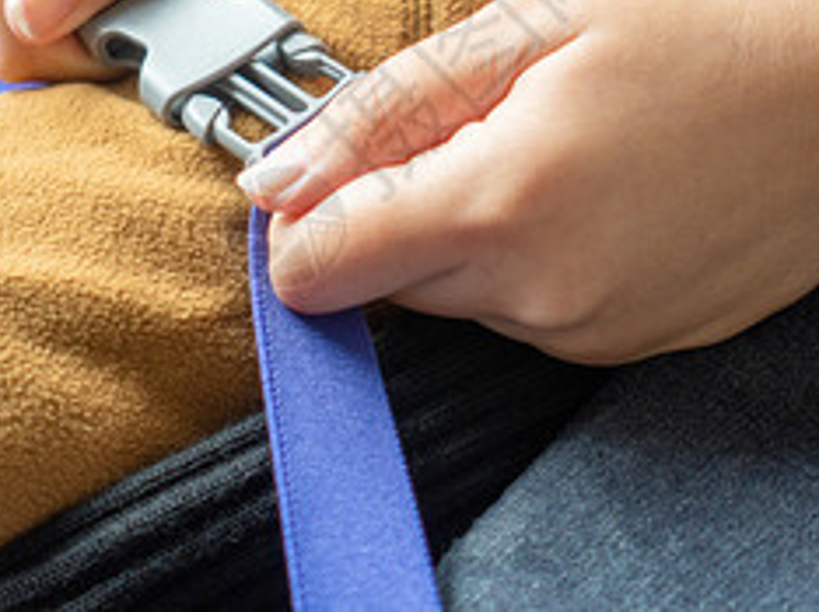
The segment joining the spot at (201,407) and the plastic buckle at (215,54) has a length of 0.087 m.
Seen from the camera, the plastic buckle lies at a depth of 0.519 m.
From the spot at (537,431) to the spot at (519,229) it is 0.063 m.
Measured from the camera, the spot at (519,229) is 0.489 m away.
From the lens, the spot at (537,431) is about 0.523 m away.
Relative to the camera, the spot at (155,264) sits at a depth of 0.492 m.
